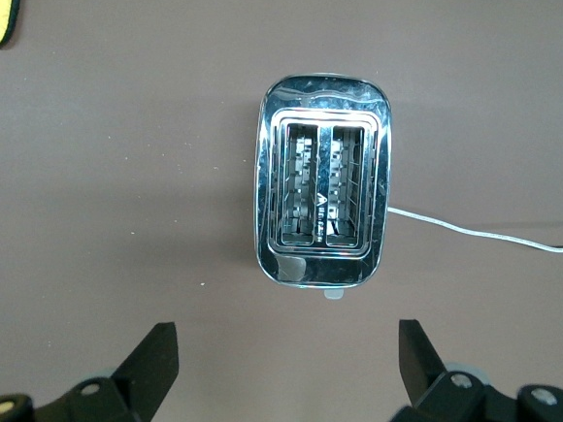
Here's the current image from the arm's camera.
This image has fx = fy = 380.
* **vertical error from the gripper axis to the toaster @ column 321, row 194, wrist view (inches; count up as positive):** 1.0
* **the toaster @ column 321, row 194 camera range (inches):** 16.9
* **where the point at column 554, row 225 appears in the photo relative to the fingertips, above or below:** above
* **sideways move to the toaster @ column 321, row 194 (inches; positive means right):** 0.9
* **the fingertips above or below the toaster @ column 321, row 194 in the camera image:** below
